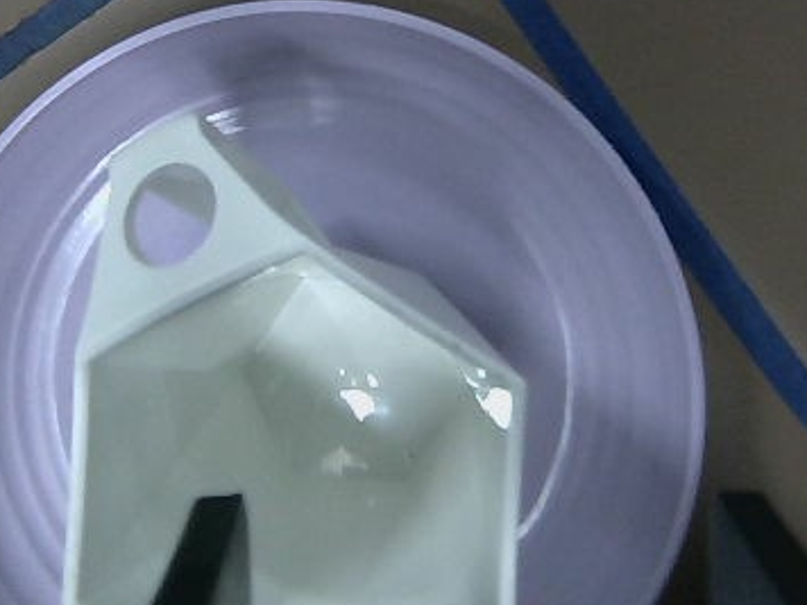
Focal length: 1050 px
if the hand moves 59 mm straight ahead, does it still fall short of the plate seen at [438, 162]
Yes
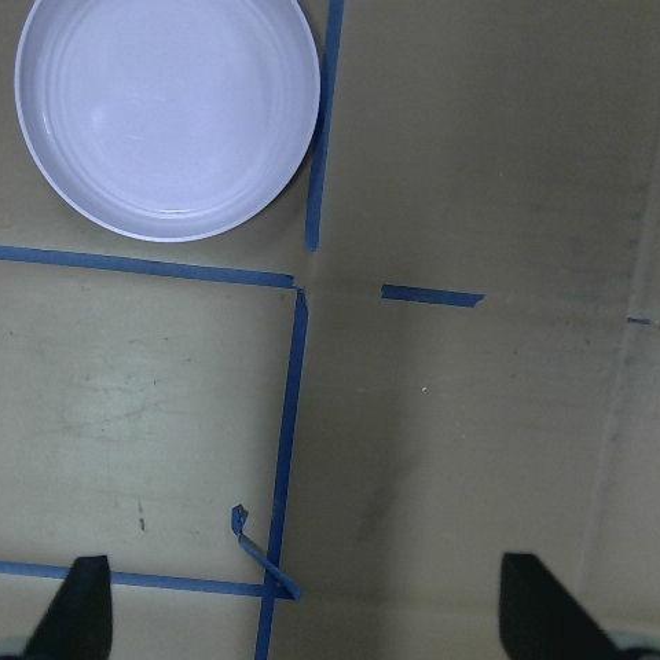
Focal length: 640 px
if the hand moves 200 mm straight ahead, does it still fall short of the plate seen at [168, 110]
Yes
